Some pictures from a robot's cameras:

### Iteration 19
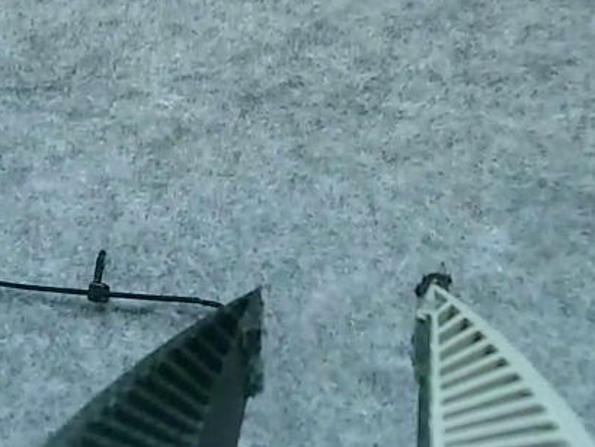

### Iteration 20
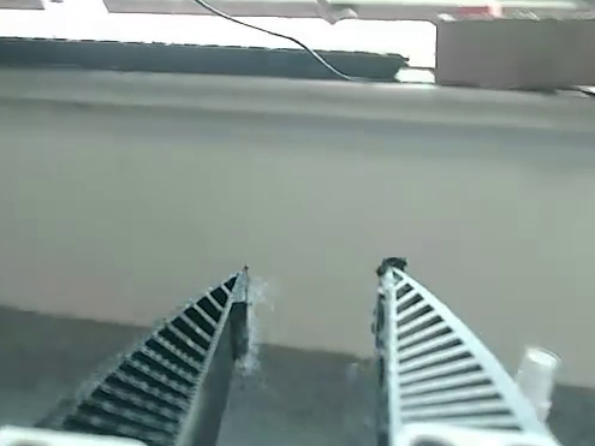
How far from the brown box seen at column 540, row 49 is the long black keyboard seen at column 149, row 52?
about 31.6 cm
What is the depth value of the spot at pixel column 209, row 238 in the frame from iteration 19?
about 17.2 cm

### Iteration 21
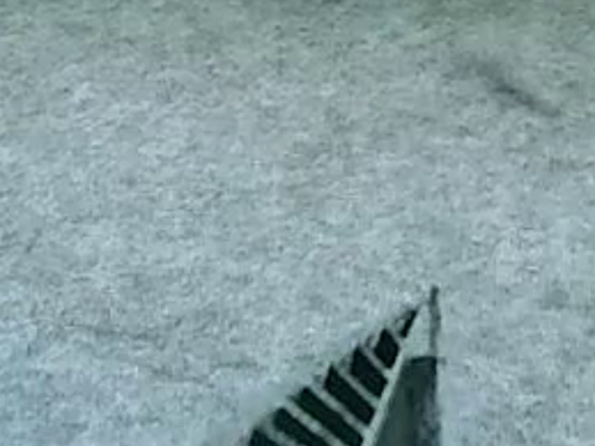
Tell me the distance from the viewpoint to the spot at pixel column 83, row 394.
about 24.7 cm
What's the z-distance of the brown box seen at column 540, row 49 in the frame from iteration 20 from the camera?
about 41.9 cm
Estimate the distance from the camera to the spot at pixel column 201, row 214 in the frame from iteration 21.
about 27.9 cm
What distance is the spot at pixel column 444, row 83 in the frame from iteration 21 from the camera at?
about 30.1 cm
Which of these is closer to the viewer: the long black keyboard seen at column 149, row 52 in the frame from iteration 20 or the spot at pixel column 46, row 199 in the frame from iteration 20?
the long black keyboard seen at column 149, row 52 in the frame from iteration 20
